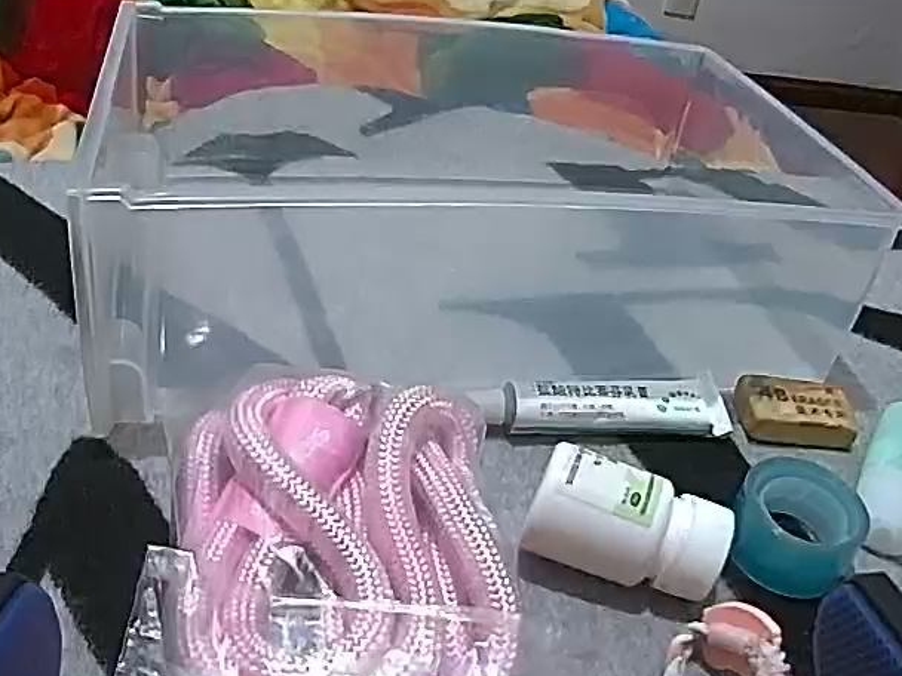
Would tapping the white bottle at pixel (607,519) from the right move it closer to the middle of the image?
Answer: yes
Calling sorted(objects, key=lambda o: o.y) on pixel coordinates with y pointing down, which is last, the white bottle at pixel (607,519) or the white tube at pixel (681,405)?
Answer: the white bottle
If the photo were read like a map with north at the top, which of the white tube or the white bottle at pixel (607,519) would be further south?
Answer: the white bottle
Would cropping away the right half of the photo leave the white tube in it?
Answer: no
